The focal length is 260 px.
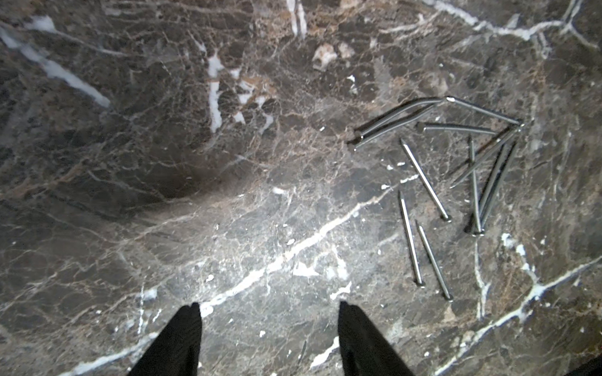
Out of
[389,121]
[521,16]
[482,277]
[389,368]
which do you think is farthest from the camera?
[482,277]

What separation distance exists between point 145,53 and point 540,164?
0.31m

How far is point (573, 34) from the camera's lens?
0.23 m

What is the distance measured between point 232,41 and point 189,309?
124 mm

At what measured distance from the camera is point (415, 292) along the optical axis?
222 mm

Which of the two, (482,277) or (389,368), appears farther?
(482,277)

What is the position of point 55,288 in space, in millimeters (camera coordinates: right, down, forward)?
(-131, 51, 125)

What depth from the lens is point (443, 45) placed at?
186mm

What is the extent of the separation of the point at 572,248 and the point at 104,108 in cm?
40.7

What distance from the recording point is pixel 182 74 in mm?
128

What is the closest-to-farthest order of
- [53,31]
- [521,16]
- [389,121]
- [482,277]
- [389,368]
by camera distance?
[389,368], [53,31], [389,121], [521,16], [482,277]

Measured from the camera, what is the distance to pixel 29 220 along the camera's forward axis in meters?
0.12

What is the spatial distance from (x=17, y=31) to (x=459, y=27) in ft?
0.85

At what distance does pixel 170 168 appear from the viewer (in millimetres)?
135

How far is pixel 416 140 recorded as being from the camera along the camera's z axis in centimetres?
19.4

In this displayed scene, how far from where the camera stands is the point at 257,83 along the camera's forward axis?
5.66 inches

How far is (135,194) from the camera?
131 millimetres

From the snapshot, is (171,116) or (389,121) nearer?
(171,116)

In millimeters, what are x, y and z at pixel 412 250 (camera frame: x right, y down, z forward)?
(82, 44, 210)

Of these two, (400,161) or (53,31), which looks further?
(400,161)

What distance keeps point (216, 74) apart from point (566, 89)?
0.949 feet

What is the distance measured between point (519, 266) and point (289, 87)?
0.26m

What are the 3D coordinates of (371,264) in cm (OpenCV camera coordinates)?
(5.0, 5.2, 20.0)
